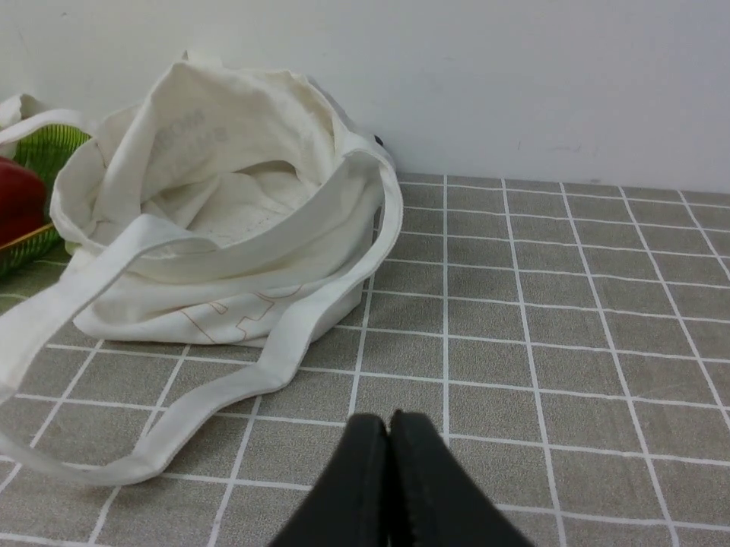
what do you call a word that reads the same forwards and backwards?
a palindrome
I want to know how far the point at [102, 451] is from the camera. (in centimeters) Round it. Just the number.
31
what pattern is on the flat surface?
It has a grid of thin white lines on a grey background.
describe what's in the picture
An open white tote bag with loose straps sits on a grey gridded surface in front of a pale wall, with a green basket holding something red at the left edge and dark gripper tips at the bottom.
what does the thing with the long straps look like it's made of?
It looks like it's made of soft fabric, maybe canvas or cotton.
